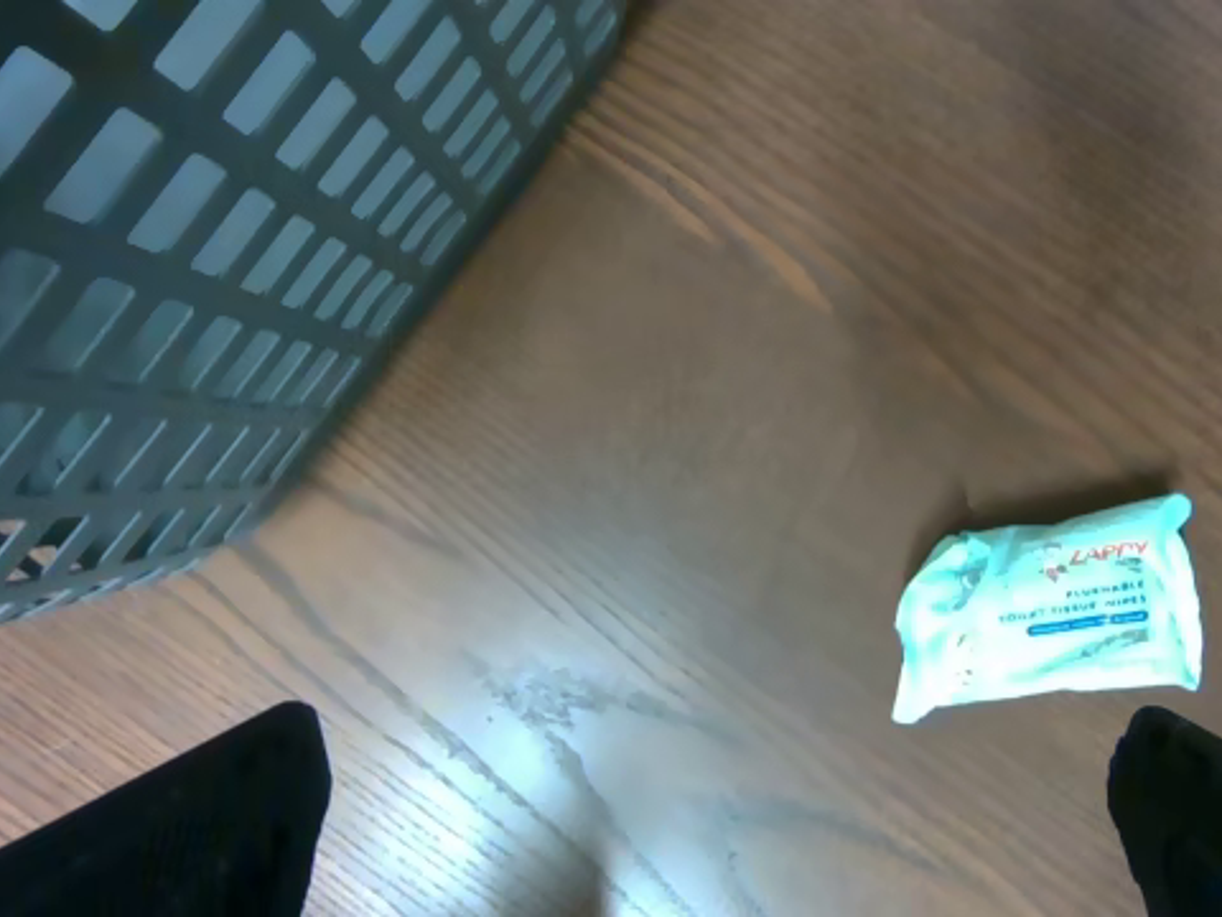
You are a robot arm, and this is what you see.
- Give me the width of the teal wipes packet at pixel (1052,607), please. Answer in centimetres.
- 6.9 centimetres
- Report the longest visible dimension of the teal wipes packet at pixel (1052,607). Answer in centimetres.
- 12.1 centimetres
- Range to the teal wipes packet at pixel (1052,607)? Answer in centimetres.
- 33.7 centimetres
